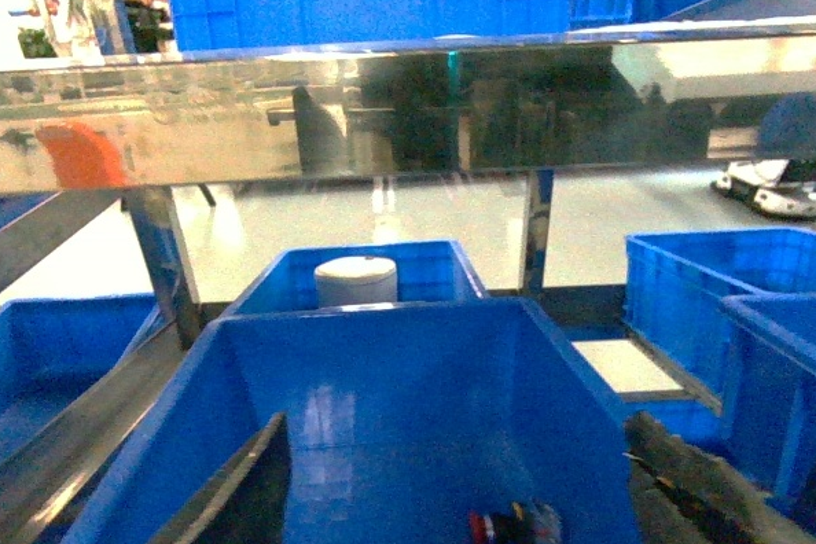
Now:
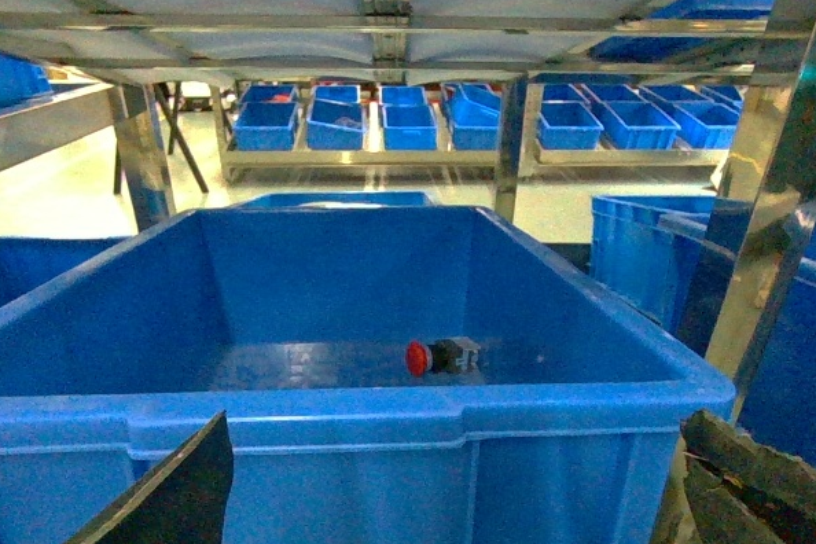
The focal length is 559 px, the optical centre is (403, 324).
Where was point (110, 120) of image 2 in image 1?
[121, 195]
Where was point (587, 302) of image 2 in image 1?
hidden
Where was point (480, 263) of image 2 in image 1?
[530, 367]
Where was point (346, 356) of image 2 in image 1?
[390, 463]
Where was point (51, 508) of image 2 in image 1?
out of view
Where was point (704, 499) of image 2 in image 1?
on the gripper
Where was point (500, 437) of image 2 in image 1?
out of view
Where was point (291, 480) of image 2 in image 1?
out of view
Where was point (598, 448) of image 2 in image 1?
out of view
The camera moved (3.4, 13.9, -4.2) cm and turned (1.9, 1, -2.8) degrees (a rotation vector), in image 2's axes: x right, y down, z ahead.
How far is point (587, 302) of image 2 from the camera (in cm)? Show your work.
Same point in image 1: hidden, so can't triangulate
Estimated depth: about 33.9 cm
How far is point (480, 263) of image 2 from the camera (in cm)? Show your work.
Same point in image 1: (530, 367)
Lens distortion: small
With the camera's turn undone = (530, 367) rotated by (-1.9, -1, 2.8) degrees = (517, 391)
Disparity in y = 391 - 263 = 128 px
Pixels from centre = 391 - 324 = 67 px
Depth = (focal length * move down - pixels from centre * move ahead) / disparity = (559 * 13.9 - 67 * (-4.2)) / 128 = (7770.1 - (-281.4)) / 128 = 8051.5 / 128 = 62.9 cm
